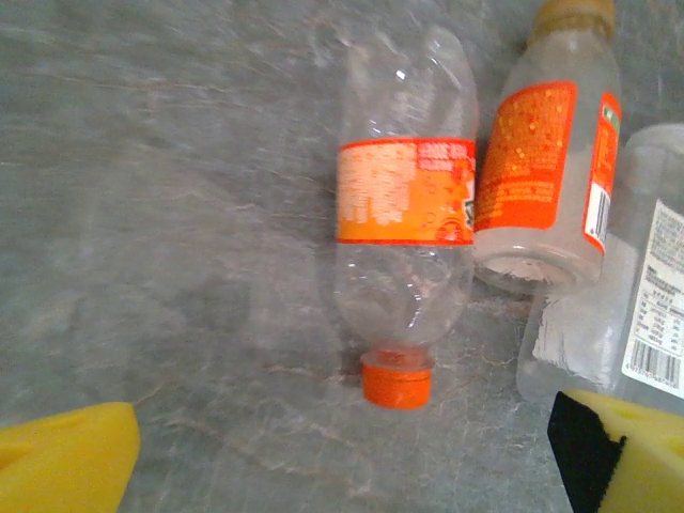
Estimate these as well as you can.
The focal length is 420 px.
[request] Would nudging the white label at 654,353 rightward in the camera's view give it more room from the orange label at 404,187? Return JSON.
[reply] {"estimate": "yes"}
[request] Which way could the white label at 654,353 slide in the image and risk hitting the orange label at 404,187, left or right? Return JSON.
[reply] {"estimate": "left"}
